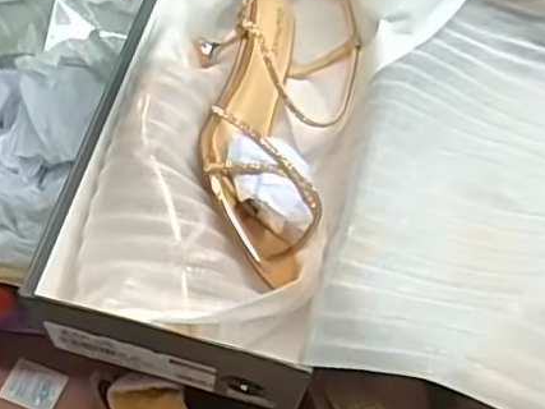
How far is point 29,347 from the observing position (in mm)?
595

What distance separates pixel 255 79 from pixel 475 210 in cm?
15.8

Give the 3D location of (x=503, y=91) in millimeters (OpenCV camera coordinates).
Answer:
(139, -68, 473)

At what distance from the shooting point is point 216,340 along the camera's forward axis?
0.450m

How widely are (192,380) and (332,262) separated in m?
0.109

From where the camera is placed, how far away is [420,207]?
420 mm

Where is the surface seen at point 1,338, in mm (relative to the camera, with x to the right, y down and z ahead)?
(-217, 107, 592)

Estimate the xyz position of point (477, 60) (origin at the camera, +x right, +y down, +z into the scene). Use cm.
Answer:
(12.7, -8.9, 48.6)

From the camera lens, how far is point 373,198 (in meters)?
0.419

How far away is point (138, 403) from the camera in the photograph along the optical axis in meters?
0.573

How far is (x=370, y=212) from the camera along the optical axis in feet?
1.361

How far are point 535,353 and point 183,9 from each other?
0.314 meters

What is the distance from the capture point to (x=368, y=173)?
42.6 cm

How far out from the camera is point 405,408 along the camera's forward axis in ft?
1.934

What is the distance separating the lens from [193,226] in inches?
16.88

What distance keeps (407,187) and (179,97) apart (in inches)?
5.81
